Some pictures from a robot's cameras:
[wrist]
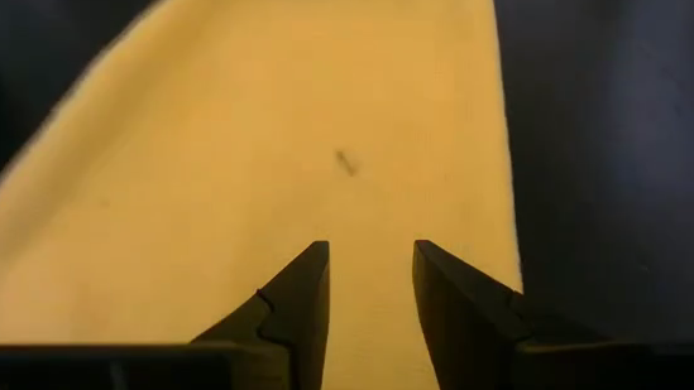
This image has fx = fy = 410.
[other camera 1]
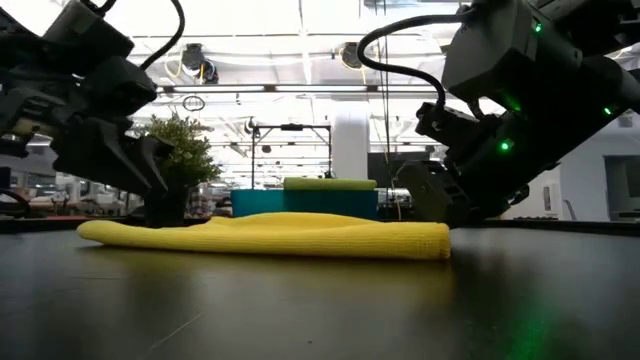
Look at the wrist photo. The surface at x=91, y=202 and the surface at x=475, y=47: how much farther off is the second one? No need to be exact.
7 cm
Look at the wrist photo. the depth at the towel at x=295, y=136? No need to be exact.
18 cm
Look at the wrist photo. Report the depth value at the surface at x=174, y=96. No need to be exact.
19 cm
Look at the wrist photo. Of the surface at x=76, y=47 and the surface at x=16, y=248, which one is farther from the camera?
the surface at x=76, y=47
